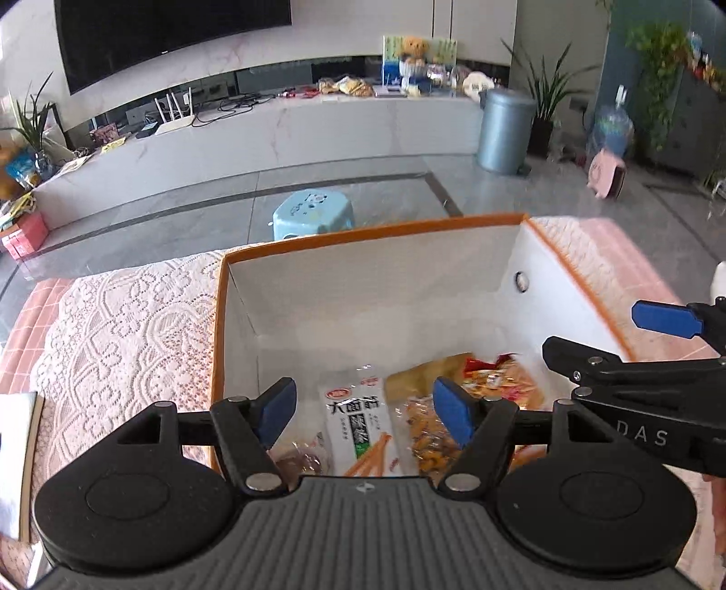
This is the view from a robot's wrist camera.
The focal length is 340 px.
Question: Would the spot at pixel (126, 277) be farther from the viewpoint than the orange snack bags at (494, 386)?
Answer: Yes.

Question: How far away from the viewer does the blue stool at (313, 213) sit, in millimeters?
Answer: About 949 mm from the camera.

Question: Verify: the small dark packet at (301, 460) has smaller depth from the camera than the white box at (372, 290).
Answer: Yes.

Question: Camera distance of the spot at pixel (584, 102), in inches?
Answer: Somewhere near 64.0 in.

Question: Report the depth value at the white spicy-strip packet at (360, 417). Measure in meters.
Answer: About 0.286 m.

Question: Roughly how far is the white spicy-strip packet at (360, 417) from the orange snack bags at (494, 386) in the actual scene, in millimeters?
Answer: Somewhere around 118 mm.

